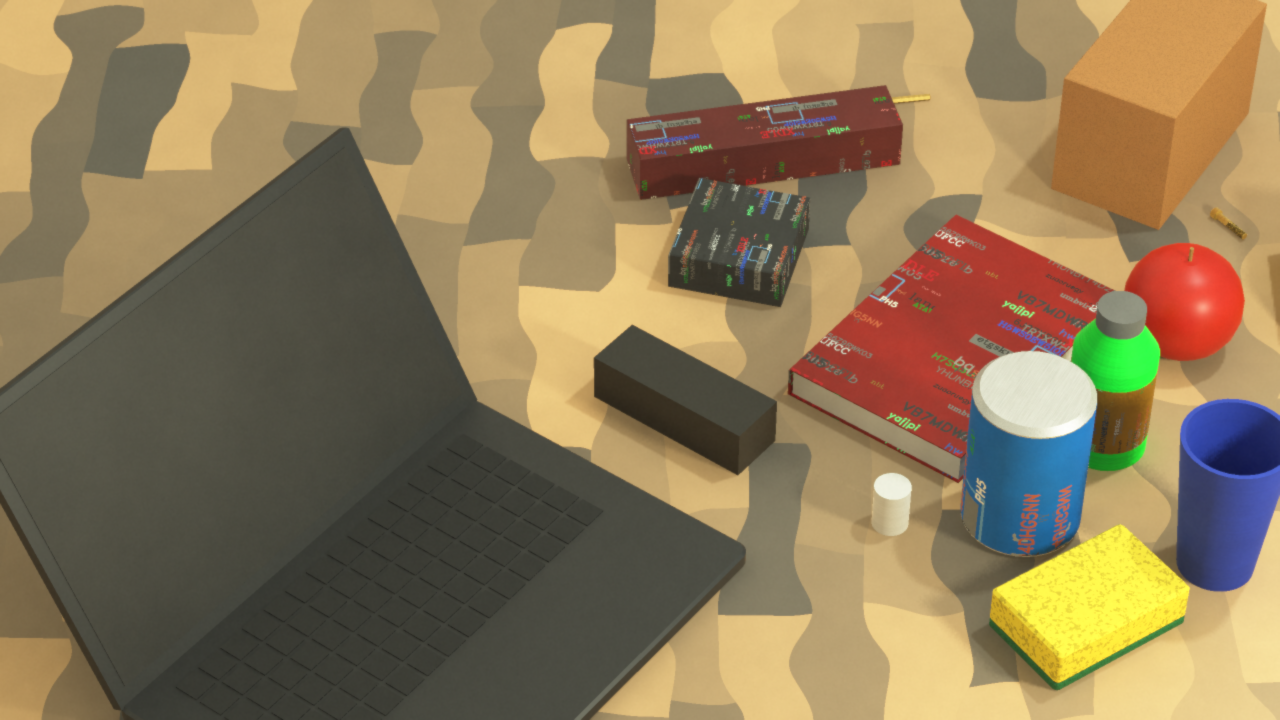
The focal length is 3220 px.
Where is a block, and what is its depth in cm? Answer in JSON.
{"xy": [685, 399], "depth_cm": 201.7}
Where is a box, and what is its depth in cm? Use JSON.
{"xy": [739, 242], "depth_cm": 213.3}
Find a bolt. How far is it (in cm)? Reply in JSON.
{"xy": [1227, 222], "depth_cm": 218.6}
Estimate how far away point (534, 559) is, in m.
1.946
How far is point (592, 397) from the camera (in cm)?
206.8
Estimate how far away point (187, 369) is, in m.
1.888
